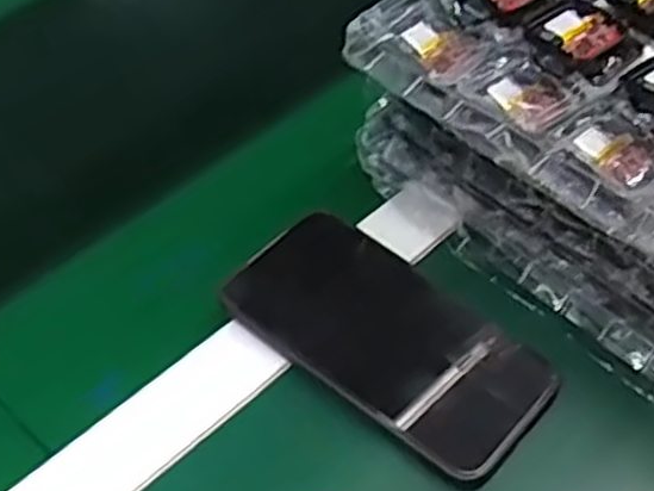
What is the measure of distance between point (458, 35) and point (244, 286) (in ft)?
0.536

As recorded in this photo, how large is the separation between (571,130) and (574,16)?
2.87 inches

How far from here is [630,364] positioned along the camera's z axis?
15.45 inches

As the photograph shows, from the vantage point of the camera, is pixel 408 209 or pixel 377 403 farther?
pixel 408 209

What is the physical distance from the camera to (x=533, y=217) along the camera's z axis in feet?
1.354

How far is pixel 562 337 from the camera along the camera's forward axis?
16.85 inches

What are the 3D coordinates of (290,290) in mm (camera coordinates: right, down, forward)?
(-17, 23, 449)

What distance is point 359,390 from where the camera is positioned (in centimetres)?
41.0

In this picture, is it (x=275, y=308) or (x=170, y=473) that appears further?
(x=275, y=308)

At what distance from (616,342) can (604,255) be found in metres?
0.043

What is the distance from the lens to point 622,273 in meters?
0.378

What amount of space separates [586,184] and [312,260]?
0.501 ft

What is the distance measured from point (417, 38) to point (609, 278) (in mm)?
155

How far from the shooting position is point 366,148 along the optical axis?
46.7cm

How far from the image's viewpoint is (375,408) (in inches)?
15.87

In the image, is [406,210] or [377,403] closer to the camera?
[377,403]

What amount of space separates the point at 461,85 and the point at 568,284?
0.340 feet

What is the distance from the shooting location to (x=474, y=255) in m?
0.461

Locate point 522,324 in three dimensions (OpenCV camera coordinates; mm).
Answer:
(98, 40, 439)

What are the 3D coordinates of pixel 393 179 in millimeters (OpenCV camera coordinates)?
(36, -35, 475)

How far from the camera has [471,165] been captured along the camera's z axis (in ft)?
1.413
